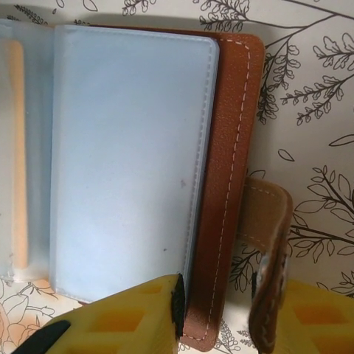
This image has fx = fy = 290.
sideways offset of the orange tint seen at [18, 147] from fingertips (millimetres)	left by 75
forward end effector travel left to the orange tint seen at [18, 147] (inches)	1.3
